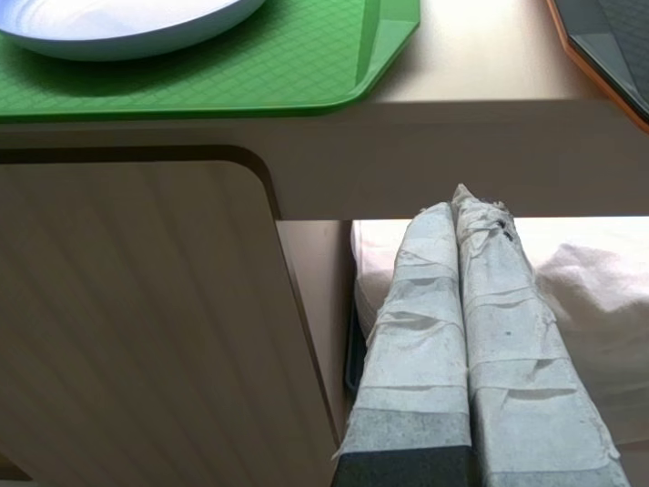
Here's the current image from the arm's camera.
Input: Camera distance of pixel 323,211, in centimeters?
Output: 40.0 cm
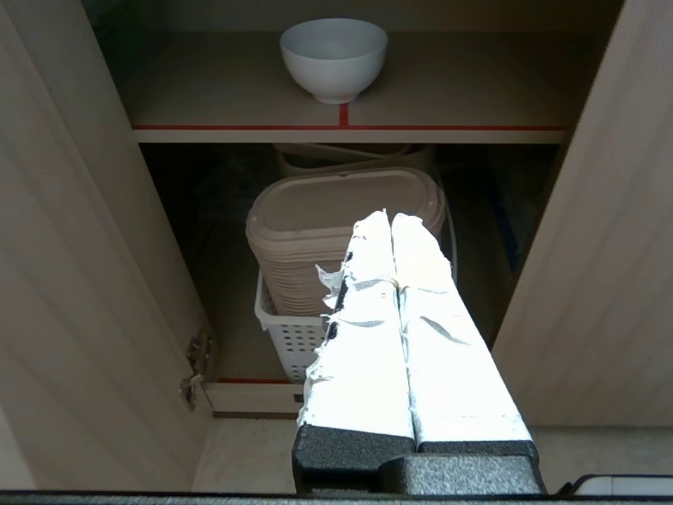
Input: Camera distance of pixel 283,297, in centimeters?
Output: 58.6 cm
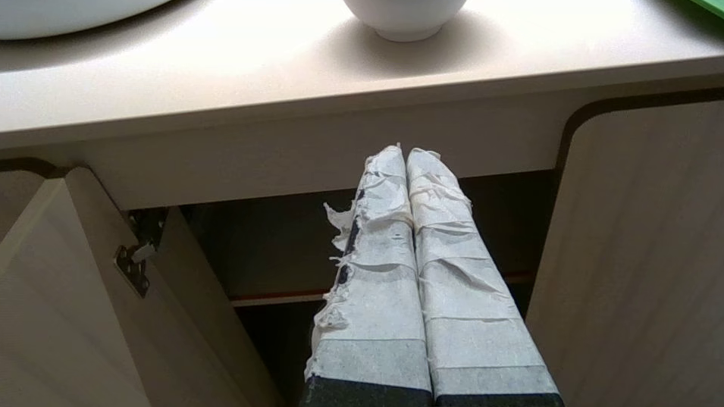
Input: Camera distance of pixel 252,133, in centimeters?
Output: 36.3 cm
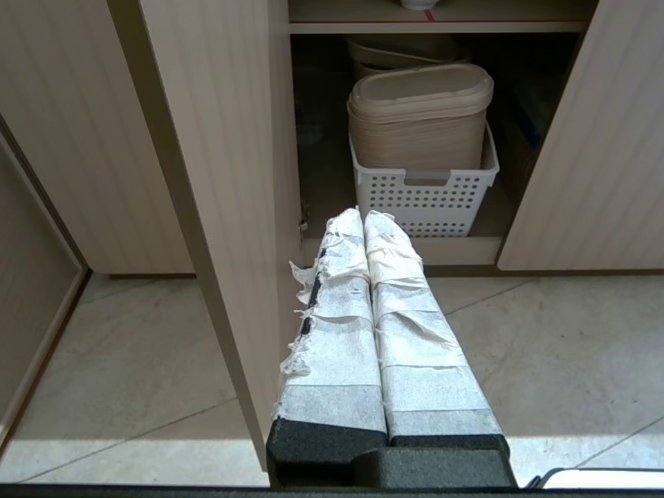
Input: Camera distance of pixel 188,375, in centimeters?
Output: 81.4 cm
